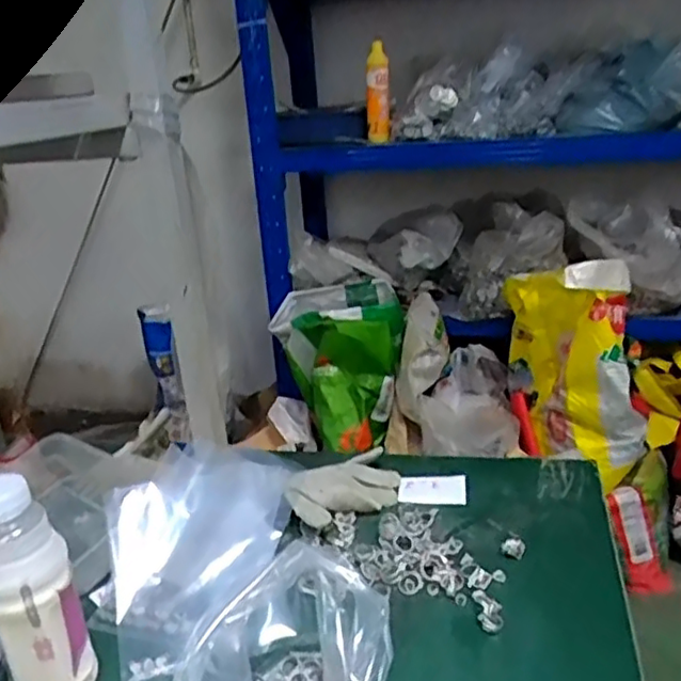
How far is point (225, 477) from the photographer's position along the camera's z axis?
0.741 m

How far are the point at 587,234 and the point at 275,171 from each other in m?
0.840

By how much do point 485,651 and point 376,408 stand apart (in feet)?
4.013

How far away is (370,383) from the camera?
1.730m

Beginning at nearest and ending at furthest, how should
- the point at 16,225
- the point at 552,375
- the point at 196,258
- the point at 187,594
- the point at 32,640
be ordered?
the point at 32,640 → the point at 187,594 → the point at 196,258 → the point at 552,375 → the point at 16,225

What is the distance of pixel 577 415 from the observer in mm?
1581

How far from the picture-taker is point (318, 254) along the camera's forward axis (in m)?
1.961

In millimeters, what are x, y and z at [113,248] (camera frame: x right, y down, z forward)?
(-775, -315, 2349)

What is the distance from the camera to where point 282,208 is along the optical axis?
6.201ft

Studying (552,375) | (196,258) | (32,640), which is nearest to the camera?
(32,640)

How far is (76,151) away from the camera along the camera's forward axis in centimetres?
70.2

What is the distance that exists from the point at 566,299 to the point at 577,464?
84.4 centimetres

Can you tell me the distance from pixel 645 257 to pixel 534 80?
540 mm

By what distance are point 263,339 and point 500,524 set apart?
6.217 ft

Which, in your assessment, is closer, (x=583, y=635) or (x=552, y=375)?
(x=583, y=635)

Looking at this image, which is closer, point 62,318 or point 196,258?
point 196,258

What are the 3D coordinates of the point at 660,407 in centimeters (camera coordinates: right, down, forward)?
(89.1, 18.6, 191.6)

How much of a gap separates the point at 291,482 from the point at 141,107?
41.4 centimetres

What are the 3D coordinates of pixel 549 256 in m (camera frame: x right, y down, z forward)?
(0.529, -0.212, 1.743)

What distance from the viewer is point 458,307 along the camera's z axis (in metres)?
2.167

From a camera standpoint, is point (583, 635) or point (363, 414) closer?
point (583, 635)

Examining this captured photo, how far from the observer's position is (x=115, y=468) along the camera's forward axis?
2.670ft

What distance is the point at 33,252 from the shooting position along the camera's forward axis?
2428 mm
